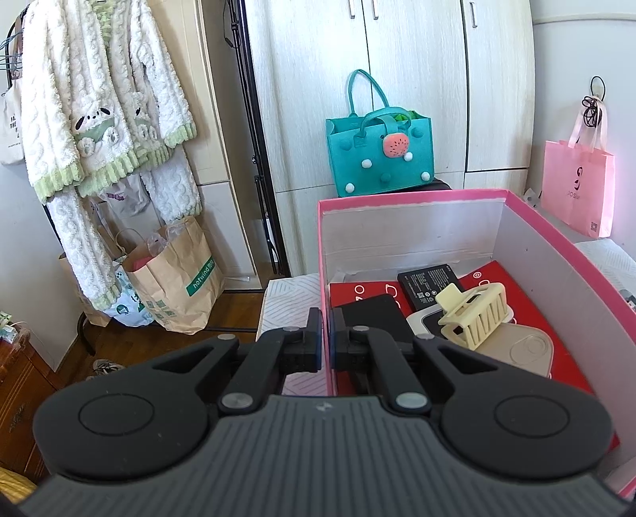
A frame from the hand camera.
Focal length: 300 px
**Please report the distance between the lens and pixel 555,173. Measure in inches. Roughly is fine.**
roughly 31 in

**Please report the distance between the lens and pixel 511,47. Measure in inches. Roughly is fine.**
roughly 29 in

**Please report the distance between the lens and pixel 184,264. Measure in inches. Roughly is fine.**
roughly 36 in

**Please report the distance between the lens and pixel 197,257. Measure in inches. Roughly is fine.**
roughly 39 in

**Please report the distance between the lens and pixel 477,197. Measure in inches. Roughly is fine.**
roughly 11 in

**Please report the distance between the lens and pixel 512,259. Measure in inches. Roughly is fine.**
roughly 11 in

